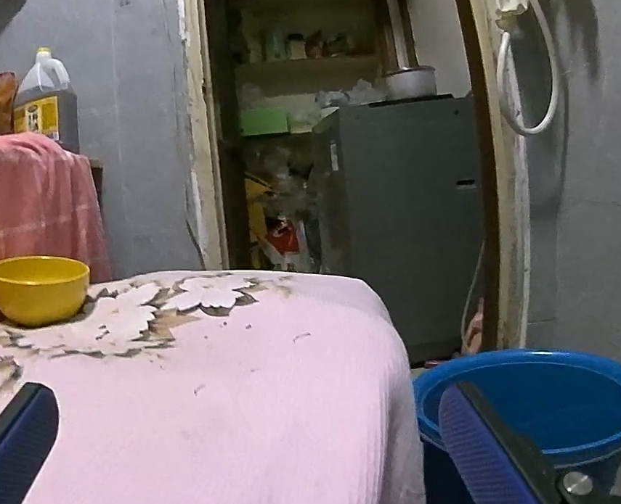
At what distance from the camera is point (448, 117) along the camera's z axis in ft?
4.295

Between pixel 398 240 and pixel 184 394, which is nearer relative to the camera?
pixel 184 394

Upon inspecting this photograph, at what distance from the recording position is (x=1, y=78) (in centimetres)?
74.6

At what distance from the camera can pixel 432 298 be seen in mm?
1380

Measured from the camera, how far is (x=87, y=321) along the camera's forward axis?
0.483 meters

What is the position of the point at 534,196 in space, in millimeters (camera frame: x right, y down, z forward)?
(533, -130, 957)

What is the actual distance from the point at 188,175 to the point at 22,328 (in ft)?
1.765

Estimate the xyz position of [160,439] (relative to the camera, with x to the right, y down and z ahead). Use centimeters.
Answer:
(-8.5, 11.0, 23.5)

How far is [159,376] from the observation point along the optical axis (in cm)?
31.0

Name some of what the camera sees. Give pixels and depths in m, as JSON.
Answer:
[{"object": "oil jug", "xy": [45, 101], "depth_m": 0.709}, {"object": "blue bucket", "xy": [534, 406], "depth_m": 0.500}, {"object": "hose", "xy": [553, 57], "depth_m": 0.802}, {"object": "yellow bowl", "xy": [39, 288], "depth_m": 0.437}, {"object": "pink flowered cloth", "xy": [178, 453], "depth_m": 0.222}]

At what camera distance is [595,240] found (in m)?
0.822

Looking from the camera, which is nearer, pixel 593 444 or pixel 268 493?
pixel 268 493

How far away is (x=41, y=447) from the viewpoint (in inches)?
3.48

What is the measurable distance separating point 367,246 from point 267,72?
1244 millimetres

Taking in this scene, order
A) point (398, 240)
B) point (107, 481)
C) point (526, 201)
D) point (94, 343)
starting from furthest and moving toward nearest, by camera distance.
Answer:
1. point (398, 240)
2. point (526, 201)
3. point (94, 343)
4. point (107, 481)

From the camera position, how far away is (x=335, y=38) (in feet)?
6.881

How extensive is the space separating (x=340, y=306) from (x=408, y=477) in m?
0.188

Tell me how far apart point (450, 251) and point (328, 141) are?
528 millimetres
